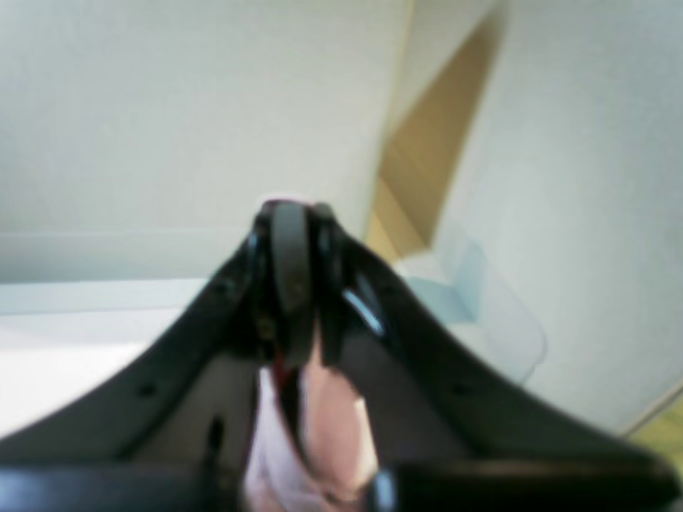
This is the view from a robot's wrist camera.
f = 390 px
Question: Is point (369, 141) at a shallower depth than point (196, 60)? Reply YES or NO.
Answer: NO

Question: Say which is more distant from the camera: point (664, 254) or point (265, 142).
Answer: point (265, 142)

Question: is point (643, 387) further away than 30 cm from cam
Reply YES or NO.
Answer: YES

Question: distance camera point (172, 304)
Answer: about 56.9 cm

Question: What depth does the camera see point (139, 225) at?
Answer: about 51.8 cm

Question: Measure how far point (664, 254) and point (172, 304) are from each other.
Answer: about 56.9 cm

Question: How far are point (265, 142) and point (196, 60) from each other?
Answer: about 11.2 cm

